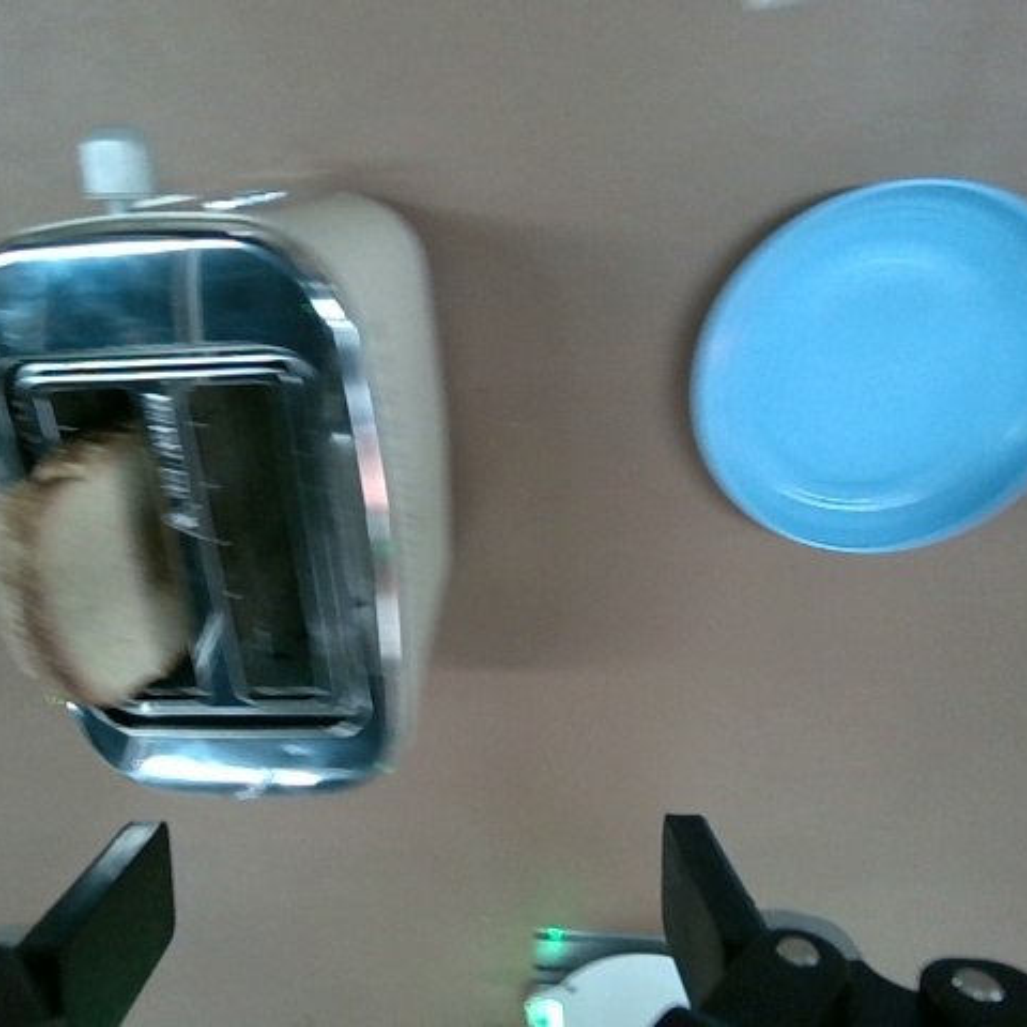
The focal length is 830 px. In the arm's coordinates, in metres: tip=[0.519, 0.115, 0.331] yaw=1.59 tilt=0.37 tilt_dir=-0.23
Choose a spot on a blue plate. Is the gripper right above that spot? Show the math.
Blue plate: pixel (899, 364)
Going straight down, the gripper lands at: (509, 377)
Error right in the picture ≈ 0.207 m
Error up in the picture ≈ 0.011 m
Picture right, in the arm's axes = (cos(yaw), sin(yaw)) = (cos(1.59), sin(1.59)) = (-0.019, 1.000)
Picture up, in the arm's axes = (-sin(yaw), cos(yaw)) = (-1.000, -0.019)
Move = error right · picture right + error up · picture up = 0.207 · (-0.019, 1.000) + 0.011 · (-1.000, -0.019) = (-0.015, 0.207) m
Goal = tip + move = (0.519, 0.115) + (-0.015, 0.207) = (0.504, 0.322) m
Length of the move = √((-0.015)² + 0.207²) = 0.208 m
Lined up (within 0.02 m)? 0.208 ≥ 0.02, so no
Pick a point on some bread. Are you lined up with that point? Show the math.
Bread: pixel (86, 583)
Going straight down, the gripper lands at: (509, 377)
Error right in the picture ≈ -0.142 m
Error up in the picture ≈ -0.018 m
Picture right, in the arm's axes = (cos(yaw), sin(yaw)) = (cos(1.59), sin(1.59)) = (-0.019, 1.000)
Picture up, in the arm's axes = (-sin(yaw), cos(yaw)) = (-1.000, -0.019)
Move = error right · picture right + error up · picture up = -0.142 · (-0.019, 1.000) + (-0.018) · (-1.000, -0.019) = (0.021, -0.142) m
Goal = tip + move = (0.519, 0.115) + (0.021, -0.142) = (0.540, -0.027) m
Length of the move = √(0.021² + (-0.142)²) = 0.144 m
Lined up (within 0.02 m)? 0.144 ≥ 0.02, so no
